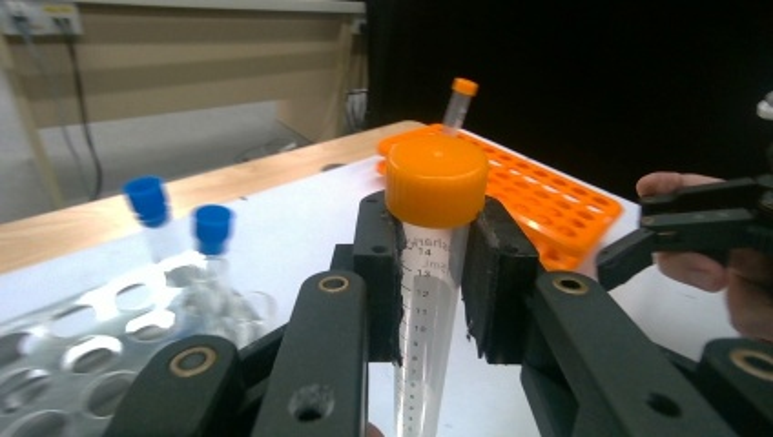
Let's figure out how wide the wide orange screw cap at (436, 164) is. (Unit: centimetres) 2.2 centimetres
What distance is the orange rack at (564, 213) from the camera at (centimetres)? 36.7 centimetres
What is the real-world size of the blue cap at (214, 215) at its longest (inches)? 0.9 inches
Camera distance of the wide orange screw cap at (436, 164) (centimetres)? 8.8 centimetres
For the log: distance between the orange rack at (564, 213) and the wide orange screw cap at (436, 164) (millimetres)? 320 millimetres
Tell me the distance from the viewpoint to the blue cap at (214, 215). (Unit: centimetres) 16.8 centimetres
